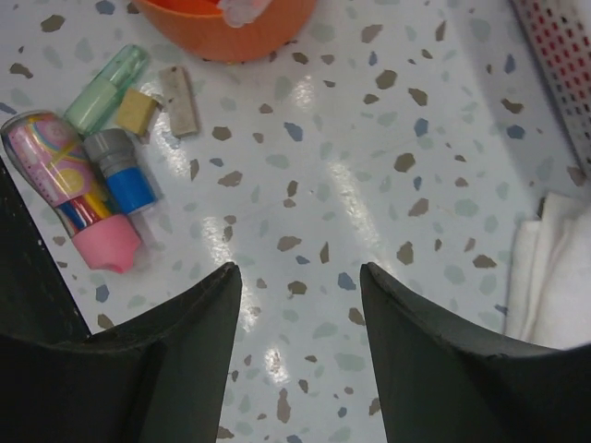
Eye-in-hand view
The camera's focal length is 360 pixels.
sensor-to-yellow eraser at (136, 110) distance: 11.5 inches.
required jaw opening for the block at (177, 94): 0.9 inches.
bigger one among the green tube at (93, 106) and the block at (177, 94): The green tube.
